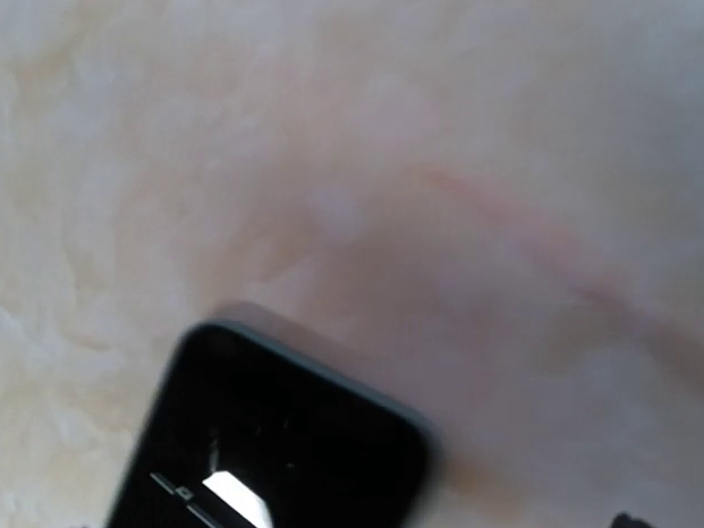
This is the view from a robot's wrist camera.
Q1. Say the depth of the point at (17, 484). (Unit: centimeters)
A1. 15.4 centimeters

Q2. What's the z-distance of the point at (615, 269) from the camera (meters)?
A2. 0.134 meters

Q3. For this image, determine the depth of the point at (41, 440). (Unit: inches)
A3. 6.1 inches

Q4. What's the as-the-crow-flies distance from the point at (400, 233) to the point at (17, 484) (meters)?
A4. 0.136 meters

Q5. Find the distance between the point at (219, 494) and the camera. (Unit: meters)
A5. 0.141 meters

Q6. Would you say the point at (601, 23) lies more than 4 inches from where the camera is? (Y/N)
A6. Y

